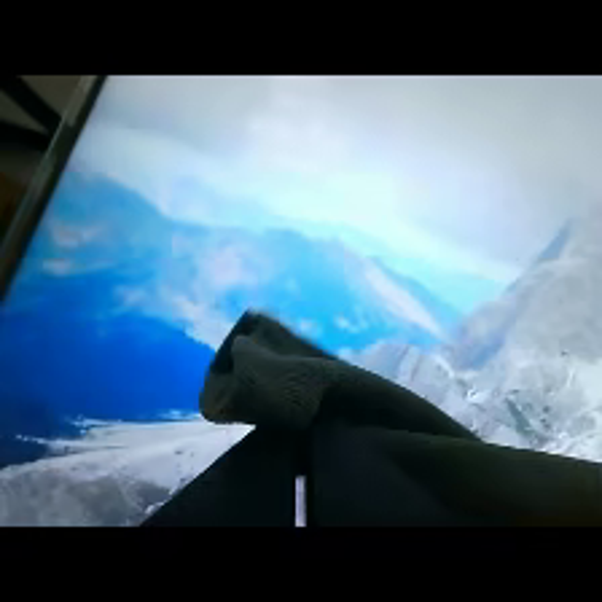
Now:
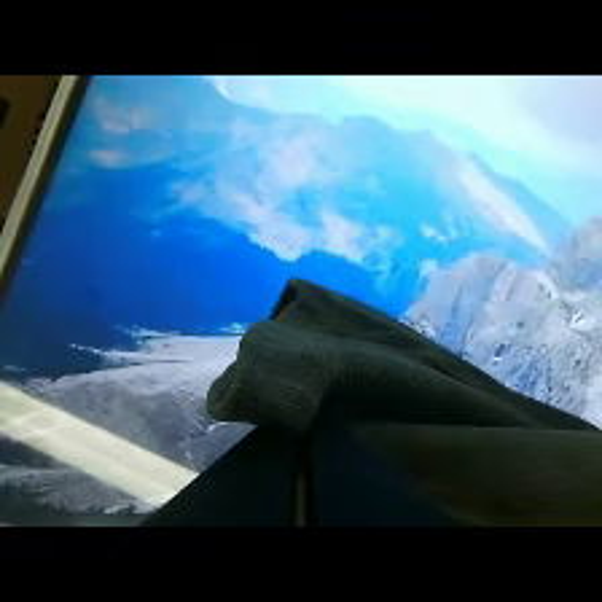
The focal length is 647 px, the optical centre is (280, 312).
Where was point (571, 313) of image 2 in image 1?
[466, 389]
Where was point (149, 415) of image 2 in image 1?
[90, 499]
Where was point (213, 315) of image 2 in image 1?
[152, 403]
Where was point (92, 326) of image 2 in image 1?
[39, 418]
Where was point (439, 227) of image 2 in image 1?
[349, 319]
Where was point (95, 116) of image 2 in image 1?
[49, 230]
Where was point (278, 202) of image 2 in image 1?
[209, 302]
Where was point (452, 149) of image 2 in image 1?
[358, 253]
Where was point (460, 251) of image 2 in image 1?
[369, 339]
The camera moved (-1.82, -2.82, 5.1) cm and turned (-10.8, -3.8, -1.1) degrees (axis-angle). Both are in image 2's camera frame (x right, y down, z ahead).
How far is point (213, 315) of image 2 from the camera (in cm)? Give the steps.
Match in image 1: (152, 403)
Lens distortion: small
With the camera's turn undone = (152, 403) rotated by (10.8, 3.8, 1.1) degrees = (197, 278)
Disparity in y = 278 - 315 = -37 px
Pixels from centre = 278 - 312 = -34 px
Depth = (focal length × move down - pixels from centre × move ahead) / disparity = (647 × (-2.82) - (-34) × 5.1) / (-37) = (-1824.54 - (-173.4)) / (-37) = -1651.14 / (-37) = 44.6 cm
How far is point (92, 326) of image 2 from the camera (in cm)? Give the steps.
Match in image 1: (39, 418)
Lens distortion: small
With the camera's turn undone = (39, 418) rotated by (10.8, 3.8, 1.1) degrees = (89, 290)
Disparity in y = 290 - 326 = -36 px
Pixels from centre = 290 - 312 = -22 px
Depth = (focal length × move down - pixels from centre × move ahead) / disparity = (647 × (-2.82) - (-22) × 5.1) / (-36) = (-1824.54 - (-112.2)) / (-36) = -1712.34 / (-36) = 47.6 cm
